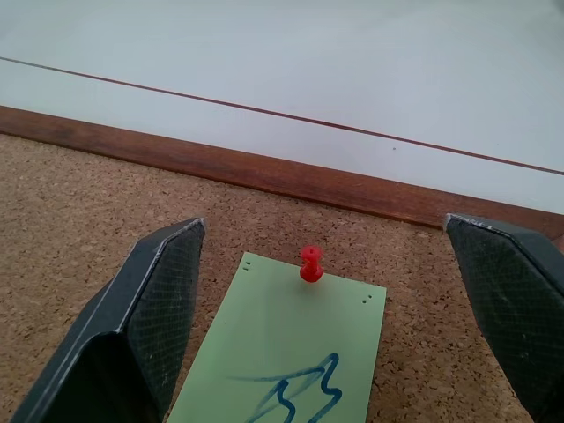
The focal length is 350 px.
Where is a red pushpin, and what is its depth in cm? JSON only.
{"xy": [310, 263], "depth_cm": 11.9}
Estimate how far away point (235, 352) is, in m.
0.108
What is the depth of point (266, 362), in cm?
10.6
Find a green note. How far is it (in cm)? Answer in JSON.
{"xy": [286, 353], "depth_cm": 10.7}
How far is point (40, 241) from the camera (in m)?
0.138
